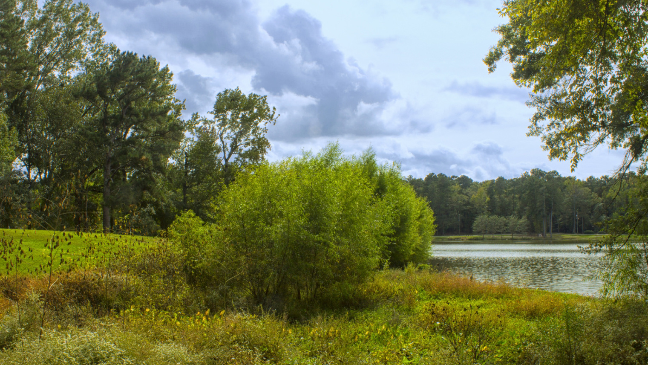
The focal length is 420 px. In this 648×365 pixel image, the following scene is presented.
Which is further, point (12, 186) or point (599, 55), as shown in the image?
point (12, 186)

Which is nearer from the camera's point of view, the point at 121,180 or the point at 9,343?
the point at 9,343

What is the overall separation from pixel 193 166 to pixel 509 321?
33.2 metres

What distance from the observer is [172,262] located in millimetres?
11743

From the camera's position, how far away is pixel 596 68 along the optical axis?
24.7ft

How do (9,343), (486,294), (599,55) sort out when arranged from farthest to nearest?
(486,294)
(599,55)
(9,343)

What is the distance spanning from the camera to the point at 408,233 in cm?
2831

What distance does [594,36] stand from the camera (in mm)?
7210

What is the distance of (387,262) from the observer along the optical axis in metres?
18.3

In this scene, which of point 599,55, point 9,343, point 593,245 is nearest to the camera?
point 9,343

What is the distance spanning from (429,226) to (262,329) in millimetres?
30440

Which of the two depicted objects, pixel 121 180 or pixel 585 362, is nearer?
pixel 585 362

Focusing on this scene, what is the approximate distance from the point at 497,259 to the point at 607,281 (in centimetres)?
3068

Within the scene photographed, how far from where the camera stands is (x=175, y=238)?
1296cm

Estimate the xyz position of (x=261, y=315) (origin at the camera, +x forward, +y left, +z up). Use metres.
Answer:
(10.56, 1.61, -3.42)

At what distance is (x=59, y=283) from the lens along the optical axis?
920 centimetres

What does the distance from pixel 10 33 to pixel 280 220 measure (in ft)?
90.1

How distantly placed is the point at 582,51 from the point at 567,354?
15.8 ft

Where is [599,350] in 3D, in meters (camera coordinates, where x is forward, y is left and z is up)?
(6.58, -4.15, -2.55)

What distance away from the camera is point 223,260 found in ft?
41.5

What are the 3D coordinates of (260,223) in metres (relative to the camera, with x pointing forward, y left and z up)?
(12.54, 1.96, -1.24)

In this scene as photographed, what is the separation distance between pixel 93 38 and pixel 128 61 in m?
7.88

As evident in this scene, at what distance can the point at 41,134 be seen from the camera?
32193mm
